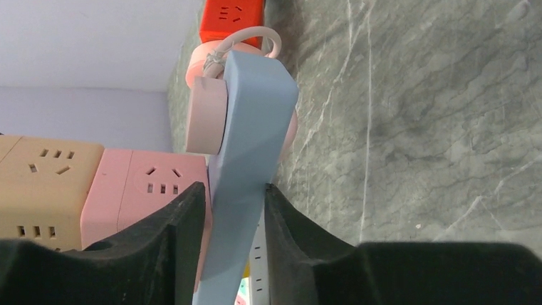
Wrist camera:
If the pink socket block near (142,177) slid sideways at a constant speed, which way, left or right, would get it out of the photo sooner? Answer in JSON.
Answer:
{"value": "left"}
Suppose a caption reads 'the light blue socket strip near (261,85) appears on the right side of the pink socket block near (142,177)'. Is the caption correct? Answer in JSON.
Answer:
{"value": "yes"}
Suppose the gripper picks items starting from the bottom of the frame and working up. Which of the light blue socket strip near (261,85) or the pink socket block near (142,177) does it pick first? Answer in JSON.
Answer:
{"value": "the pink socket block"}
